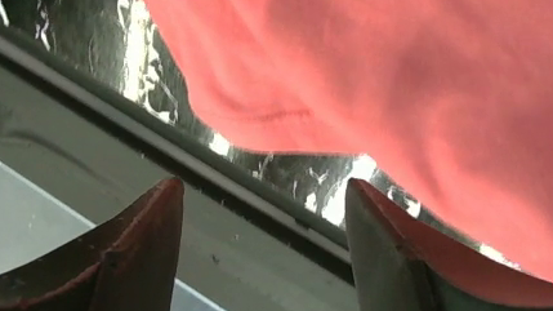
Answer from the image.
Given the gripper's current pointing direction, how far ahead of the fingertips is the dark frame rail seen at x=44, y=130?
about 157 mm

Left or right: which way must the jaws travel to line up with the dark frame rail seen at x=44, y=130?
left

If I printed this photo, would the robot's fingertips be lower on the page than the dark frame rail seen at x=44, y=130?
yes

